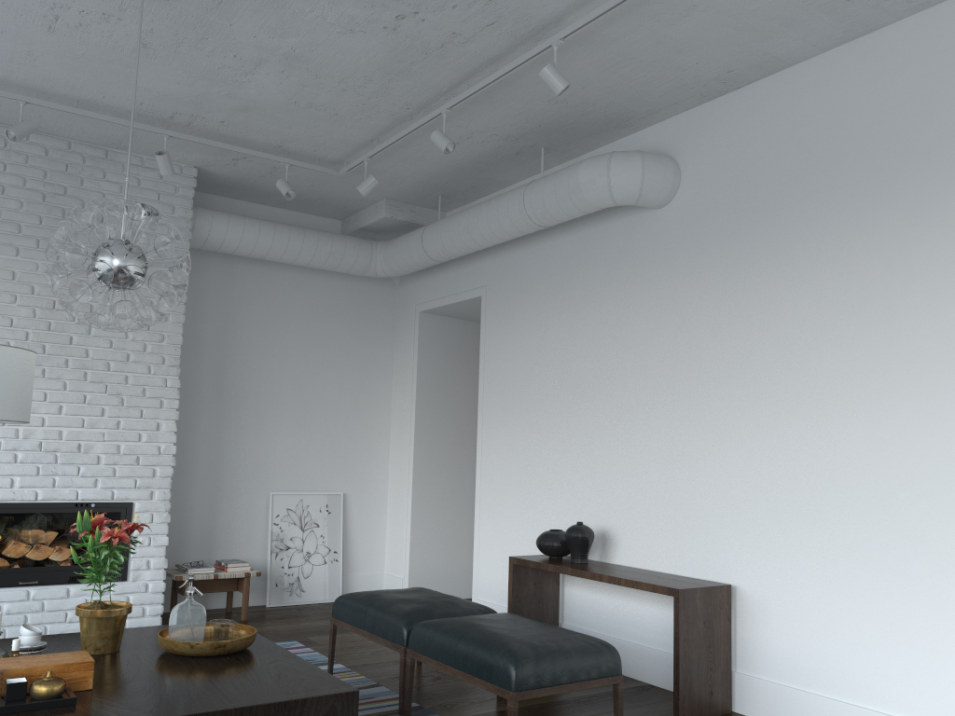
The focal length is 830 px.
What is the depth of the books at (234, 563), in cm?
610.5
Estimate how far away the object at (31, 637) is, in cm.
317.9
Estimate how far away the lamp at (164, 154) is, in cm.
513.9
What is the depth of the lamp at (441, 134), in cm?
466.0
